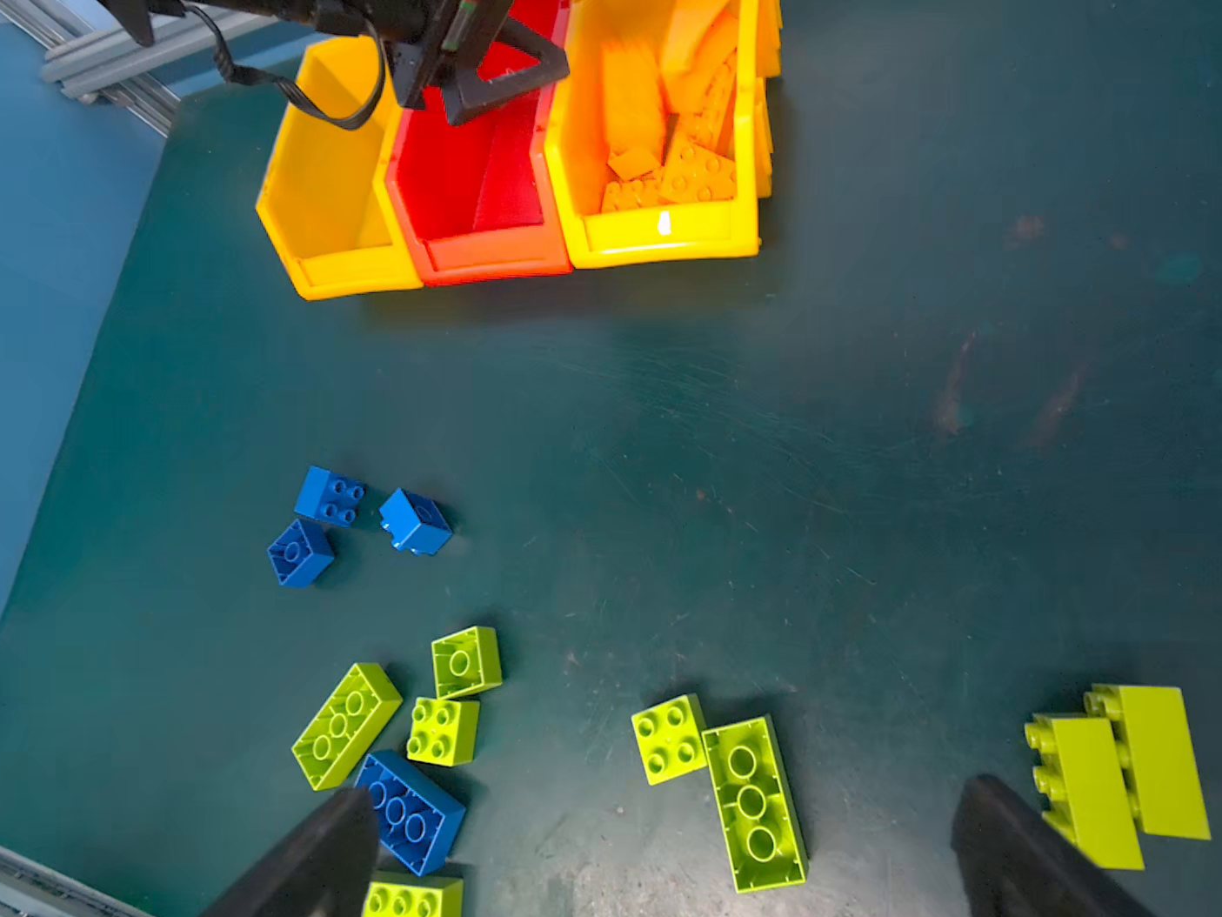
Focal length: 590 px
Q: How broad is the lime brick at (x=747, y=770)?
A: ~3.4 cm.
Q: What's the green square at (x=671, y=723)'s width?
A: ~3.2 cm.
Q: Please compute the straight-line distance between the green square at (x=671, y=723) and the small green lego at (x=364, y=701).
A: ~19.3 cm.
